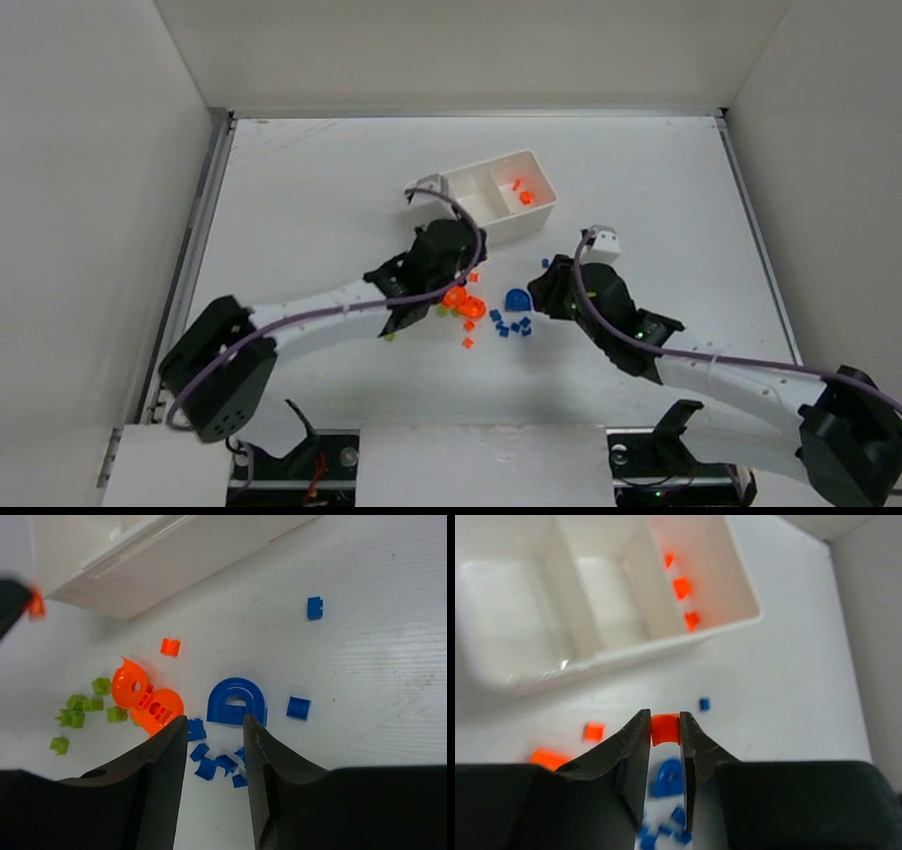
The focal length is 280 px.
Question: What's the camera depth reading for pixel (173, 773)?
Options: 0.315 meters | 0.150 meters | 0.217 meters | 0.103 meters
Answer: 0.103 meters

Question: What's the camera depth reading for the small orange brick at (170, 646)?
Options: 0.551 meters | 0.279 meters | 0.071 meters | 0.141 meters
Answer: 0.279 meters

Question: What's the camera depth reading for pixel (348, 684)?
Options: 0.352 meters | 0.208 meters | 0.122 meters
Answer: 0.208 meters

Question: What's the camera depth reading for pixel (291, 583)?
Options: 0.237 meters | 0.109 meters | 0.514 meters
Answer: 0.237 meters

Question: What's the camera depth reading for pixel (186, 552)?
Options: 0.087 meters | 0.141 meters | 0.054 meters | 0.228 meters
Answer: 0.228 meters

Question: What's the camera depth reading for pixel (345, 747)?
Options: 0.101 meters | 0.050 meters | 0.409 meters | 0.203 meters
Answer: 0.203 meters

